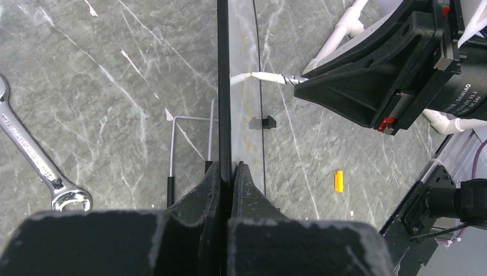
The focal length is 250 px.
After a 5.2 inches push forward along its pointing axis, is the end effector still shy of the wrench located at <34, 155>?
No
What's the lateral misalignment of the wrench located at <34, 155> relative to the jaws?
Left: 26.1 centimetres
